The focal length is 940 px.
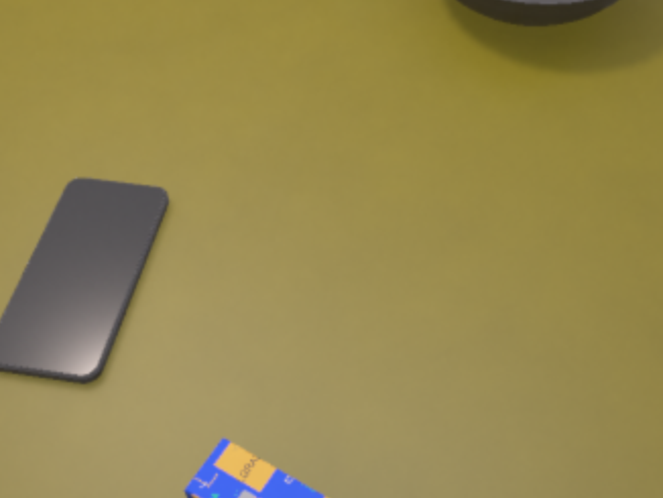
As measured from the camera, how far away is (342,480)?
0.499 metres

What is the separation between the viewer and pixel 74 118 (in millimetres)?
670

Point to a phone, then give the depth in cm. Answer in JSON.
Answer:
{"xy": [78, 281], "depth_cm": 57.5}

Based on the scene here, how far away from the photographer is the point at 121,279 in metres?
0.574

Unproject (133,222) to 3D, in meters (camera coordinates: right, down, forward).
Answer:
(-0.125, -0.017, 0.600)

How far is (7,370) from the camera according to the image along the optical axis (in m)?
0.545

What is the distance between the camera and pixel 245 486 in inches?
16.73

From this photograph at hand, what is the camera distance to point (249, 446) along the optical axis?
0.514 m

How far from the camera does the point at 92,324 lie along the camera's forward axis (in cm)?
55.6

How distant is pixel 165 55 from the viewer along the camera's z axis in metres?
0.707
